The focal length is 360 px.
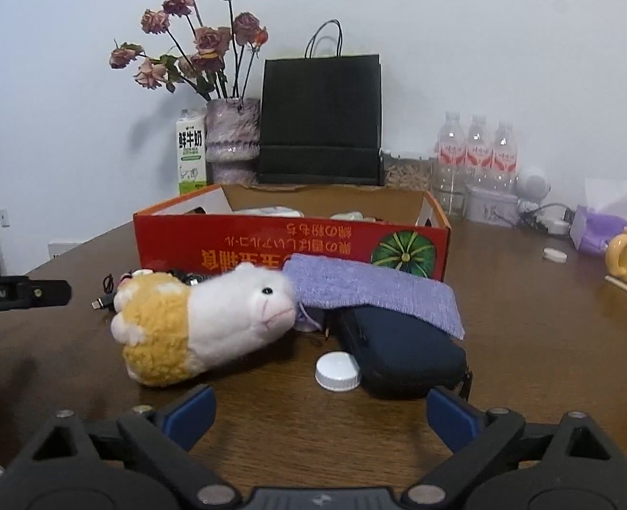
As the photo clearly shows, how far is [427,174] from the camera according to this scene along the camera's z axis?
69.1 cm

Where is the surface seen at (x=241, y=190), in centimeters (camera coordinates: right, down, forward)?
(-11.5, -10.5, 56.4)

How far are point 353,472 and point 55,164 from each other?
1.402 metres

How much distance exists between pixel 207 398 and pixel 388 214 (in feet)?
1.485

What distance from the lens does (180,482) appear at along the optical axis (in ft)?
0.177

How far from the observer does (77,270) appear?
1.376ft

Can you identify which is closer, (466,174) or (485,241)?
(485,241)

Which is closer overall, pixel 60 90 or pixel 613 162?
pixel 613 162

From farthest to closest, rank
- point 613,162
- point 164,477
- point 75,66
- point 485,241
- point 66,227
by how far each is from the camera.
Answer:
1. point 66,227
2. point 75,66
3. point 613,162
4. point 485,241
5. point 164,477

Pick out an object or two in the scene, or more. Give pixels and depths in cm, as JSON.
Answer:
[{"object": "white bottle cap", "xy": [338, 371], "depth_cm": 21.0}, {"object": "red cardboard box", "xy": [244, 245], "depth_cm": 34.2}, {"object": "purple cloth", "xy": [370, 294], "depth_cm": 24.3}, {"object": "dark zip case", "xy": [400, 356], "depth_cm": 19.2}, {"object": "yellow-and-white plush alpaca", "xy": [198, 324], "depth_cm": 19.4}, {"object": "purple tissue pack", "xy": [600, 233], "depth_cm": 49.9}]

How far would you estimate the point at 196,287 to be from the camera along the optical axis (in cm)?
21.2

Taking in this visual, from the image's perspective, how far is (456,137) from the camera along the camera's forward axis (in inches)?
28.36

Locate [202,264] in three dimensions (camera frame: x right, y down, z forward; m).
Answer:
(-0.114, 0.008, 0.359)

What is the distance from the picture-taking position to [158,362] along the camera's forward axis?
7.31 inches

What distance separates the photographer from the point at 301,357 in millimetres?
241

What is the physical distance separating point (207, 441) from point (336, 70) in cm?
70.4

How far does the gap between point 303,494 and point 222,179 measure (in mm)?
807

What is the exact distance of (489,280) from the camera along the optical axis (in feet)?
1.242
